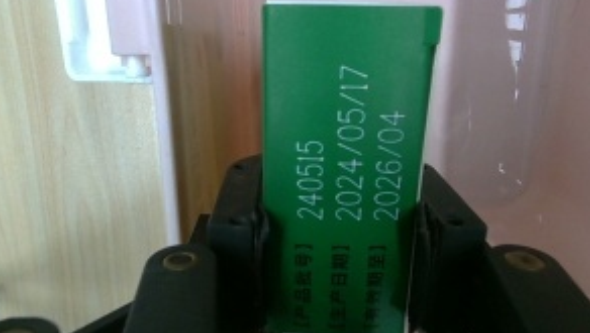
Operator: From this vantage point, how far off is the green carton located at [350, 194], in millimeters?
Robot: roughly 80 mm
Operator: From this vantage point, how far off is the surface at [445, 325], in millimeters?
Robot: roughly 82 mm
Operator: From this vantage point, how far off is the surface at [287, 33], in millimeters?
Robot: roughly 70 mm
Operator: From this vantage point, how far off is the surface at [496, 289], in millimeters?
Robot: roughly 69 mm
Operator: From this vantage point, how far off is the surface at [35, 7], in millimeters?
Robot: roughly 208 mm
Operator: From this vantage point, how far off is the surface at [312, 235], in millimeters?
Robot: roughly 82 mm
